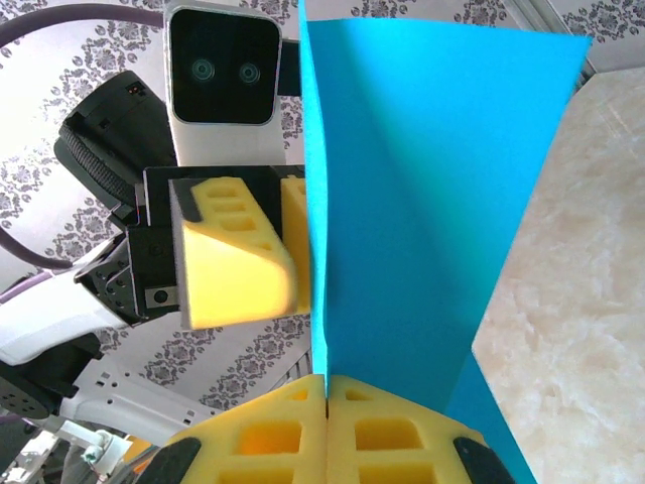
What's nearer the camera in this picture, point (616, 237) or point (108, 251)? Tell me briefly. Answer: Point (108, 251), by the look of it.
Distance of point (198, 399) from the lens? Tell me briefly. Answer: 82.6 centimeters.
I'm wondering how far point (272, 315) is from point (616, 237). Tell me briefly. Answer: About 47.0 centimeters.
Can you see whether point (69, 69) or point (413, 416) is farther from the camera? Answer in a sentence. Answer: Point (69, 69) is further away.
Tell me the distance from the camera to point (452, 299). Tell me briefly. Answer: 10.1 centimeters from the camera.
